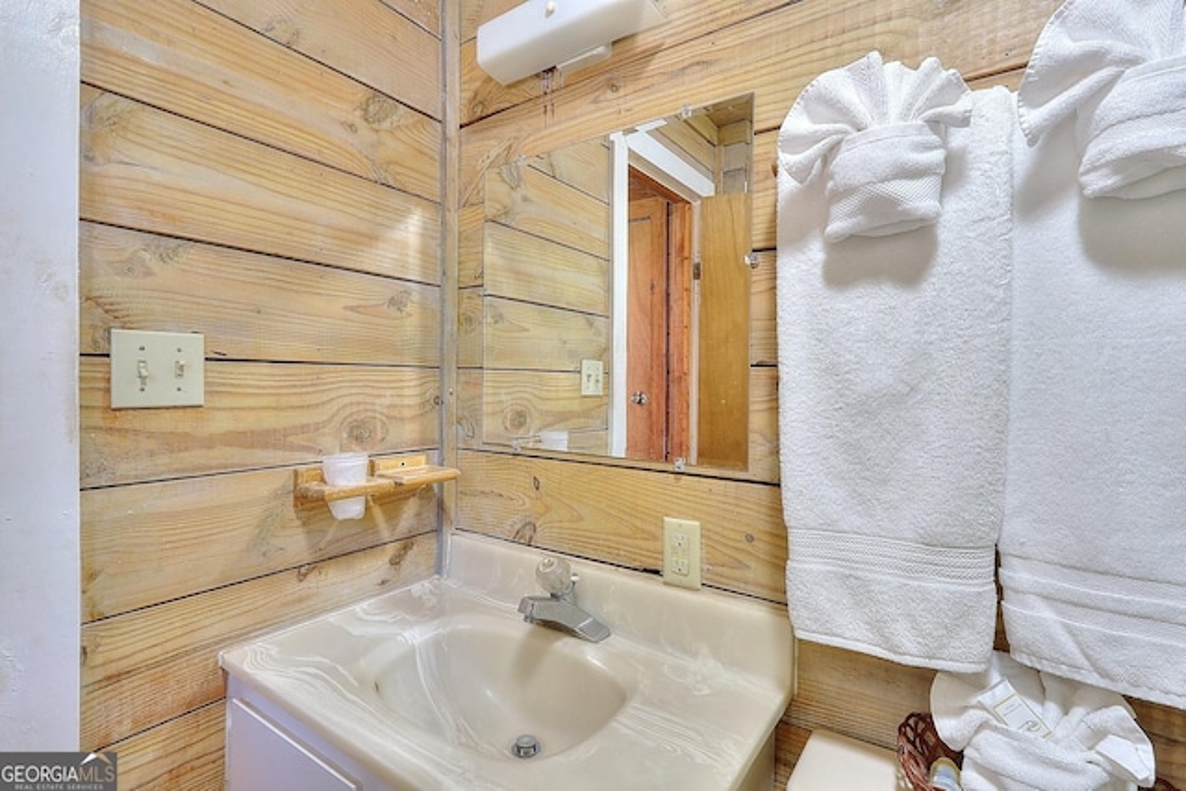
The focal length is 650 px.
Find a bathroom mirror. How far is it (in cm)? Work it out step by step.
Pixel: (621, 293)
Endpoints: (588, 452), (662, 119)
Span in pixels = √((662 − 588)² + (452 − 119)²) = 341 px
Real span ≈ 55.6 cm
Distance = focal length × real span / span in pixels = 650 × 55.6 / 341 = 106.0 cm
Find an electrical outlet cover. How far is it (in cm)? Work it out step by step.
Pixel: (682, 552)
Endpoints: (679, 519), (684, 586)
Span in pixels = √((684 − 679)² + (586 − 519)²) = 67 px
Real span ≈ 10.0 cm
Distance = focal length × real span / span in pixels = 650 × 10.0 / 67 = 97.0 cm
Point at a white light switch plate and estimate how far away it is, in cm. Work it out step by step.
Pixel: (156, 369)
Endpoints: (112, 369), (204, 369)
Span in pixels = 204 − 112 = 92 px
Real span ≈ 12.5 cm
Distance = focal length × real span / span in pixels = 650 × 12.5 / 92 = 88.3 cm
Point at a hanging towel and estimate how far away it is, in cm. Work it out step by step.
Pixel: (894, 389)
Endpoints: (894, 67), (894, 656)
Span in pixels = 656 − 67 = 589 px
Real span ≈ 67.6 cm
Distance = focal length × real span / span in pixels = 650 × 67.6 / 589 = 74.6 cm
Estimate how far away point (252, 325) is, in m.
0.975
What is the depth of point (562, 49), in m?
1.058
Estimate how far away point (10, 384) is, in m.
0.758
